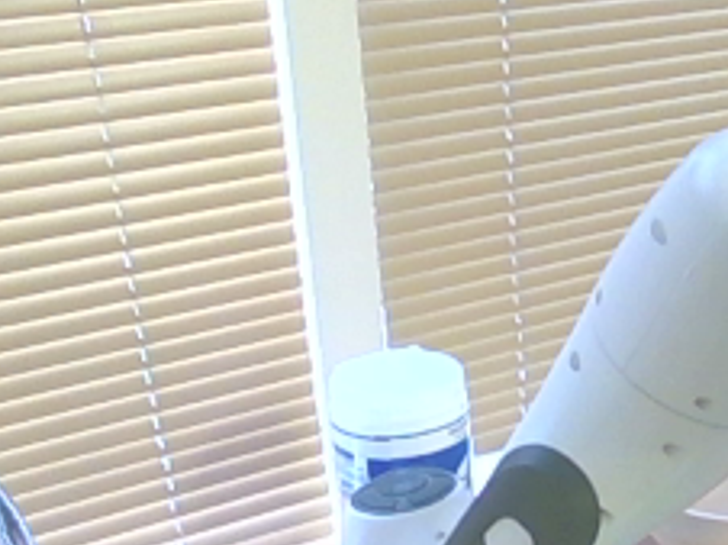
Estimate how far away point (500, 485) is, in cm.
60.6
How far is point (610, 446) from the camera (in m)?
0.588
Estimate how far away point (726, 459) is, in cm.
59.8
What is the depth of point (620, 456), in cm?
58.8
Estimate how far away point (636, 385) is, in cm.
57.5
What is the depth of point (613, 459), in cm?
58.9
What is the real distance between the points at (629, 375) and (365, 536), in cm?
25.9
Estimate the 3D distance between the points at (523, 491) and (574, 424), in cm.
4.0
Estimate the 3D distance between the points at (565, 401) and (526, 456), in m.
0.032
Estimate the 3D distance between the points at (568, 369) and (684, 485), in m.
0.078
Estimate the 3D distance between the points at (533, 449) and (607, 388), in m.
0.047
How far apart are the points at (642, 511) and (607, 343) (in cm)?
8.2
